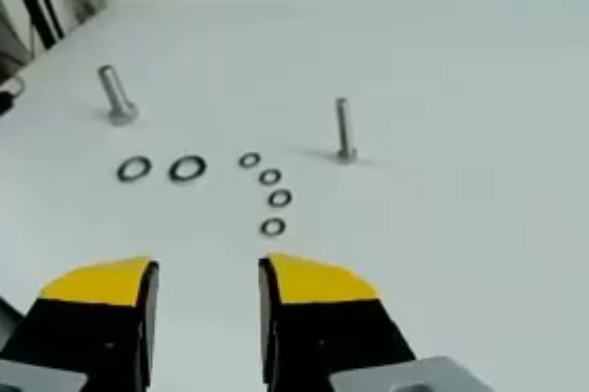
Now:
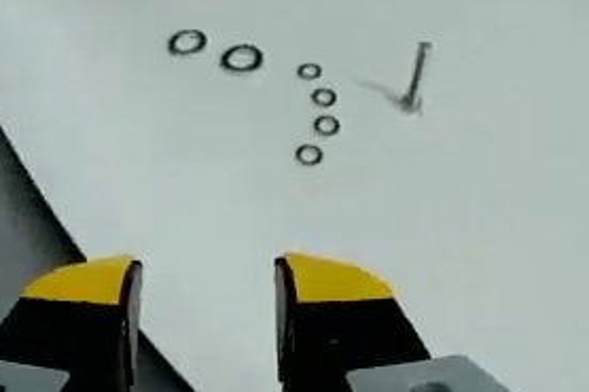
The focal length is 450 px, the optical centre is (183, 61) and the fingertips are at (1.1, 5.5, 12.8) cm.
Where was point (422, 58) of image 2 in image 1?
[342, 112]
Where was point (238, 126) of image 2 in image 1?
[200, 225]
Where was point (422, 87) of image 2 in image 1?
[352, 139]
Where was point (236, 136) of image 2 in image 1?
[201, 233]
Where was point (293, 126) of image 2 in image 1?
[250, 209]
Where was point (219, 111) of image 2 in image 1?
[179, 218]
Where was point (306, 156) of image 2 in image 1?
[270, 229]
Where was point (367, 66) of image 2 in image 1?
[298, 136]
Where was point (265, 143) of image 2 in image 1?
[229, 231]
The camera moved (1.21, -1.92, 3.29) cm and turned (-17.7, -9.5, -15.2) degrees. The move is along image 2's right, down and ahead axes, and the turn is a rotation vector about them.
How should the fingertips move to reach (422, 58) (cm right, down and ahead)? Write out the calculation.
In image 1: (342, 112)
Lens distortion: too large to triangulate
Depth ≈ 27.3 cm
Right of the camera ≈ 16.2 cm
Down from the camera ≈ -0.2 cm
From the fingertips = (right, down, depth) − fingertips = (16.2, -0.2, 27.3) − (1.1, 5.5, 12.8) = (15.1, -5.7, 14.5) cm
If I closed now, would that point be between the fingertips? no
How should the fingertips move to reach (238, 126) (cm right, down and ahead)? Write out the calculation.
In image 1: (200, 225)
Lens distortion: too large to triangulate
Depth ≈ 32.6 cm
Right of the camera = (x − centre x) × depth / focal length = (238 − 183) × 32.6 / 450 = 4.0 cm
Down from the camera = (y − centre y) × depth / focal length = (126 − 61) × 32.6 / 450 = 4.7 cm
From the fingertips = (right, down, depth) − fingertips = (4.0, 4.7, 32.6) − (1.1, 5.5, 12.8) = (2.9, -0.8, 19.8) cm
If I closed now, would that point be between the fingertips? no
